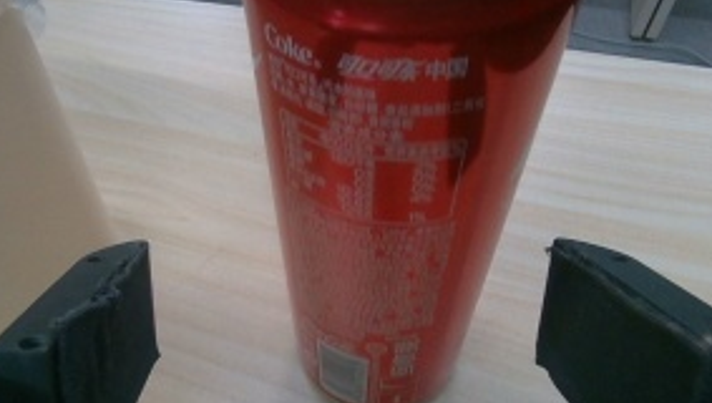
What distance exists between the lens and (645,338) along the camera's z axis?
78 millimetres

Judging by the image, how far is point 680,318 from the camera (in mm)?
75

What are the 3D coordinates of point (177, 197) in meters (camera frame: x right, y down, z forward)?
(-0.081, -0.002, 0.242)

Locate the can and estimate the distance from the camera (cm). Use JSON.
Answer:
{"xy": [411, 157], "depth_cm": 9.2}

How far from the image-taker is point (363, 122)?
87mm

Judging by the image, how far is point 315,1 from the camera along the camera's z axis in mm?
77

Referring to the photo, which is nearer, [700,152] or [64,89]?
[700,152]

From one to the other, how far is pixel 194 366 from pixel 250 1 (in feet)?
0.466

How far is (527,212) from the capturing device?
0.239 m

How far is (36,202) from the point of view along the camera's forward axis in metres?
0.144

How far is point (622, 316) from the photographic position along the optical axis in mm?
82

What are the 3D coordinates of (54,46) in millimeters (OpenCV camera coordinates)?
(-187, -96, 324)

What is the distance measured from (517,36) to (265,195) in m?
0.175

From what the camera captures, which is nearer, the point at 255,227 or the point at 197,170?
the point at 255,227

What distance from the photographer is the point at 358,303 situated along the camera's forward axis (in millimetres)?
127

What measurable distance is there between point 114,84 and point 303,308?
217mm

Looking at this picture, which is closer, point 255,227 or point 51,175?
point 51,175

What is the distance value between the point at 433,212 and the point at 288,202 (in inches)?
1.23
